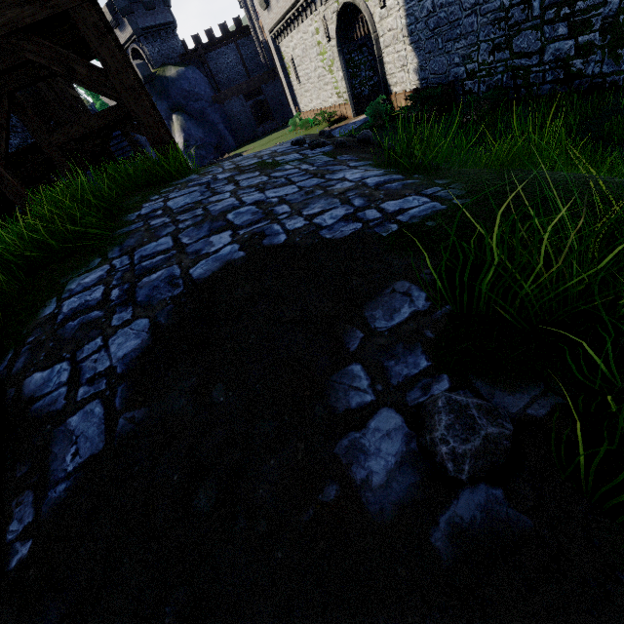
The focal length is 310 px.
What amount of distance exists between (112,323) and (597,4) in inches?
638

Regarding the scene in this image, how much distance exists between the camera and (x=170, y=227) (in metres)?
2.98

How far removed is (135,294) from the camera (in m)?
2.36

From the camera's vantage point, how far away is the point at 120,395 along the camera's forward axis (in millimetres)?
1790

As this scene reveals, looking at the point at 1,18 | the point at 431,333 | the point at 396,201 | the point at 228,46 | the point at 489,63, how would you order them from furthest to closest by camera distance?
the point at 228,46 → the point at 489,63 → the point at 1,18 → the point at 396,201 → the point at 431,333

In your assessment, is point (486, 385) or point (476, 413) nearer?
point (476, 413)

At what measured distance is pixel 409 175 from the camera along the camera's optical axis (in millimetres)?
2973

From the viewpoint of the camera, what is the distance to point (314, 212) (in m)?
2.58

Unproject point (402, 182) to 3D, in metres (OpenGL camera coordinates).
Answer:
(0.80, 1.14, -2.75)

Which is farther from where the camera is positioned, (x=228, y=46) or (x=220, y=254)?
(x=228, y=46)

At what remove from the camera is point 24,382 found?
2.06 meters

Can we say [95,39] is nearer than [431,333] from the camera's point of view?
No

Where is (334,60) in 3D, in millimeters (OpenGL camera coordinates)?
(1760, 19287, -23969)

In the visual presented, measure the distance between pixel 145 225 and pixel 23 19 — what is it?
4.65 m

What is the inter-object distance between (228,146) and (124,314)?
4285 centimetres

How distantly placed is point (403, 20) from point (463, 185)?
811 inches

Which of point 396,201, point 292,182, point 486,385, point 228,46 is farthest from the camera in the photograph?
point 228,46

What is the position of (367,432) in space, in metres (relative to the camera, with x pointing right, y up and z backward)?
(0.22, -0.48, -1.25)

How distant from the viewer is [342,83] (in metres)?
24.5

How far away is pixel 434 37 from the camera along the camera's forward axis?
15.5m

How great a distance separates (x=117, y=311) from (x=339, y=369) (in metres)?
1.77

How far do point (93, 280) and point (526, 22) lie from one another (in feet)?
56.4

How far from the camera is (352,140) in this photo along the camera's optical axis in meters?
4.99
